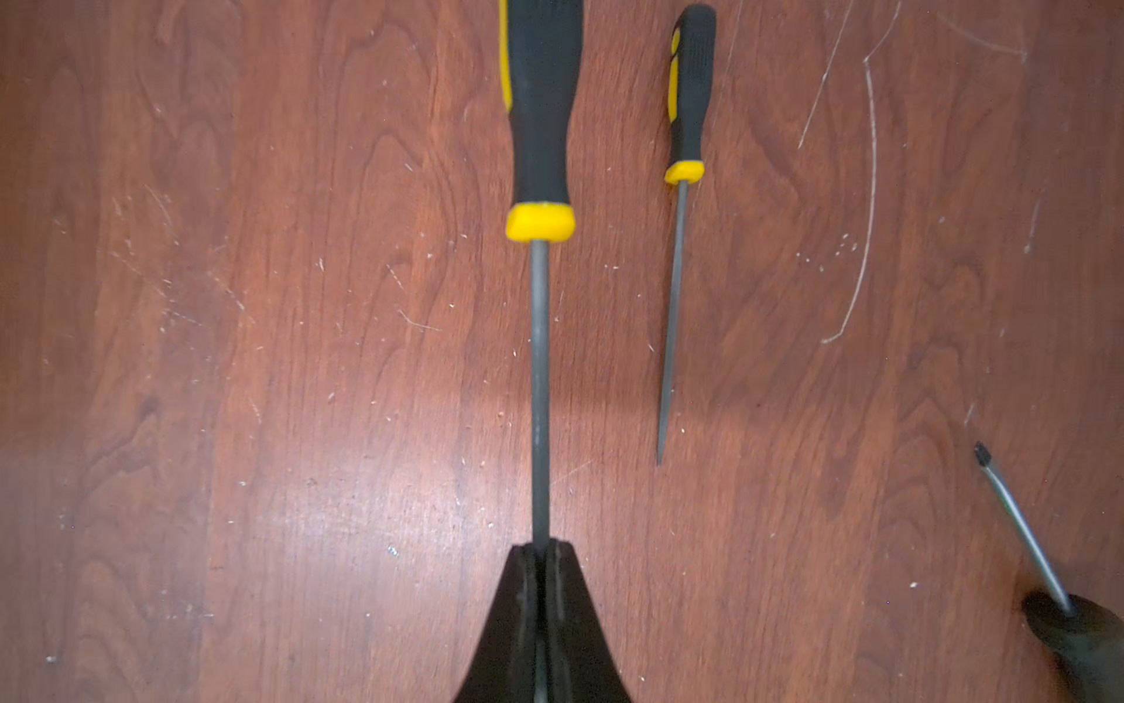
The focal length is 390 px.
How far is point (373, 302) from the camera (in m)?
0.175
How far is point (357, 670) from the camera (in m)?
0.185
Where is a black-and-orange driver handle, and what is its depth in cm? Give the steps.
Location: (692, 37)
Edge pixels: (668, 92), (710, 95)
Span in pixels = √((710 − 668)² + (95 − 92)²) = 42 px
Actual span ≈ 1.6 cm
Depth = focal length × actual span ÷ span in pixels = 390 × 1.6 ÷ 42 = 14.9 cm
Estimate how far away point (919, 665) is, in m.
0.188
